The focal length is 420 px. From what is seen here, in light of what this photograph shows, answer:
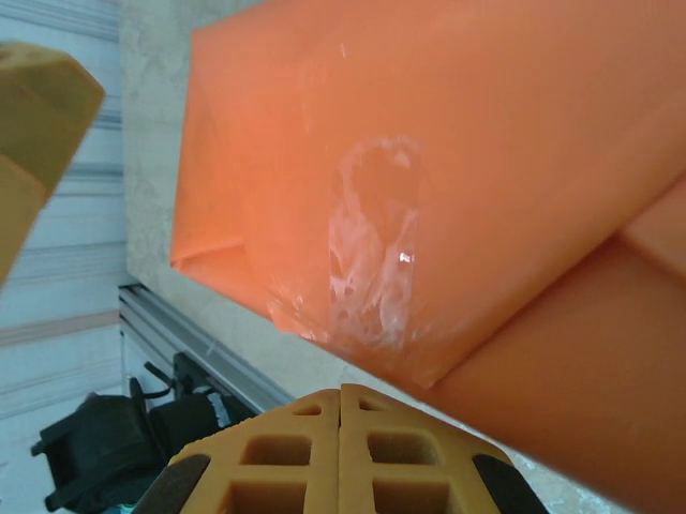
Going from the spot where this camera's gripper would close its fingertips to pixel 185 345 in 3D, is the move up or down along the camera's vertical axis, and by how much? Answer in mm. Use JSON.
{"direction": "down", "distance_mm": 71}

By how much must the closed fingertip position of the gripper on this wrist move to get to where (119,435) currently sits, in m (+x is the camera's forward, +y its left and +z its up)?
(0.257, 0.186, -0.118)

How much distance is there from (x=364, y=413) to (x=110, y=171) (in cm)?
64.2

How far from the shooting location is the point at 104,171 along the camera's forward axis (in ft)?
1.96

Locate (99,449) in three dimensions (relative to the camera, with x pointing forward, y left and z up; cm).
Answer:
(34.0, 19.6, -15.8)

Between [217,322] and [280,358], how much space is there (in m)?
0.11

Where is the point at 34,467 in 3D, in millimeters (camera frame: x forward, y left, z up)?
(628, 458, -319)

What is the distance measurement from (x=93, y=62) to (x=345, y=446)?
65.8cm

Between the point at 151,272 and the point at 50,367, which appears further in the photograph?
the point at 50,367

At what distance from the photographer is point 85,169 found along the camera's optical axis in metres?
0.58

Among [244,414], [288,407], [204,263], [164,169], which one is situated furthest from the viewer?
[164,169]

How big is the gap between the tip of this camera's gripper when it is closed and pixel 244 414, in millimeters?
348

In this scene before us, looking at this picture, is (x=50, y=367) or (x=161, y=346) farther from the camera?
(x=50, y=367)

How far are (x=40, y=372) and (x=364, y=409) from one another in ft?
2.32

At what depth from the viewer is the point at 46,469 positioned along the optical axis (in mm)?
633

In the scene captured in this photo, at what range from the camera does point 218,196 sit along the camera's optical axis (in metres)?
0.10

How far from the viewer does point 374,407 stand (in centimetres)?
8.2

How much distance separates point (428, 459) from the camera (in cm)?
7.2

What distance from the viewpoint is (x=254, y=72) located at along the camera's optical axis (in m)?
0.09

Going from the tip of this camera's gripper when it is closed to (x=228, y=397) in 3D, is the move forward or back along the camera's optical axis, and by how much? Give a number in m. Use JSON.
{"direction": "forward", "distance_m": 0.328}

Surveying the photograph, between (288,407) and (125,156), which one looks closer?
(288,407)

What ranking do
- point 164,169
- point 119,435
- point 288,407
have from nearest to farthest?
point 288,407
point 119,435
point 164,169

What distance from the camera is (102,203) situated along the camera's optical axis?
60.8 cm

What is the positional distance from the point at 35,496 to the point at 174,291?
1.329ft

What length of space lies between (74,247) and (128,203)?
103 mm

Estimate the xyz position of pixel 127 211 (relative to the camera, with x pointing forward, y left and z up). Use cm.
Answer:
(59.6, 30.3, 6.1)

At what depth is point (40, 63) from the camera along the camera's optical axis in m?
0.13
